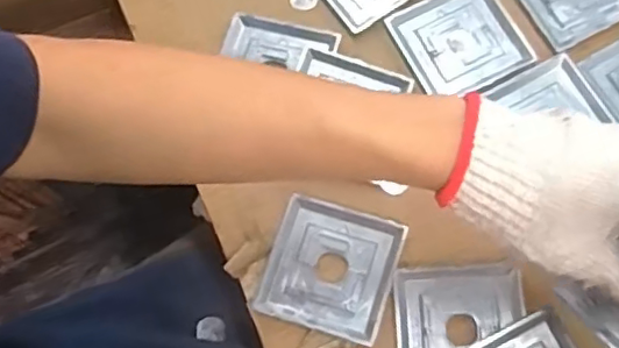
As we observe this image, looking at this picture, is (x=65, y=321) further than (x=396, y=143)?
Yes

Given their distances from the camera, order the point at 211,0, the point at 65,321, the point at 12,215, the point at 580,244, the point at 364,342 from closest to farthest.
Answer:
the point at 580,244
the point at 364,342
the point at 65,321
the point at 211,0
the point at 12,215

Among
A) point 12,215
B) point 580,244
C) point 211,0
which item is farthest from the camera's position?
point 12,215

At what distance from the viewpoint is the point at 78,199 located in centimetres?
109.9

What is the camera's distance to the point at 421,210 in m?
0.501

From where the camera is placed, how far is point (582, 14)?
1.751 feet

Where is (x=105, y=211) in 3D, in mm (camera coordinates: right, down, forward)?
(-320, 60, 1110)

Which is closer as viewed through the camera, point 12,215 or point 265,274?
point 265,274

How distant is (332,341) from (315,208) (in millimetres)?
97

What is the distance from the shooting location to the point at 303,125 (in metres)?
0.342

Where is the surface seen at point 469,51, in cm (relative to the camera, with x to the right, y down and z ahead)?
(12.9, -9.8, 53.6)

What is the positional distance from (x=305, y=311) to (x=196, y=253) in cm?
14.0

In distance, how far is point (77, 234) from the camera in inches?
43.81

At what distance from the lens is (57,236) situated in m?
1.110

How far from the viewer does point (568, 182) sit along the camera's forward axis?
314 millimetres

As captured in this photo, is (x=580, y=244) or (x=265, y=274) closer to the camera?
(x=580, y=244)

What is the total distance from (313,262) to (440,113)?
191 mm

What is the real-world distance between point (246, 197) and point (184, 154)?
17.2 centimetres

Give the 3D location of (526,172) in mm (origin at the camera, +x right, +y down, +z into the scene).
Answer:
(106, 0, 324)

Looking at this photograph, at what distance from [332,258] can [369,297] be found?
0.128 ft

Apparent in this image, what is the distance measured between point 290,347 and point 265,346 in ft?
0.057

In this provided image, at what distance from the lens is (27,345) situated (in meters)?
0.507

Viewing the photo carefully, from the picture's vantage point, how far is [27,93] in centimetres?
31.9
